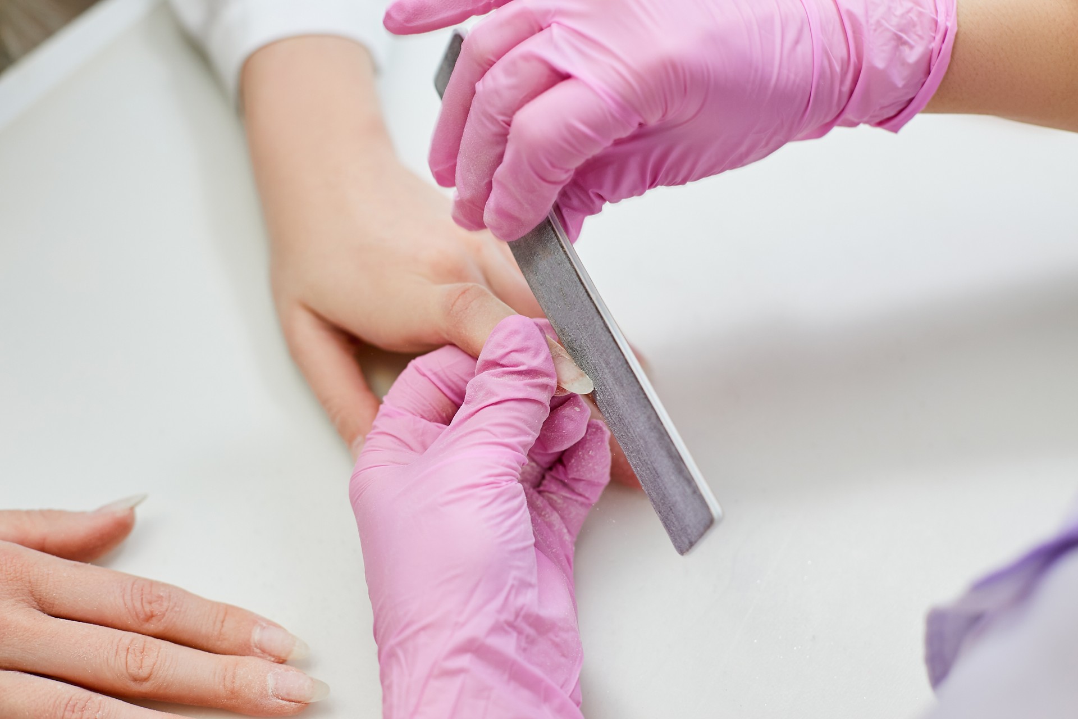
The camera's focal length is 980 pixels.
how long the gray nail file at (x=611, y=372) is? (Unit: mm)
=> ~165 mm
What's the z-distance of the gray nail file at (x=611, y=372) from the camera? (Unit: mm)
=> ~302 mm
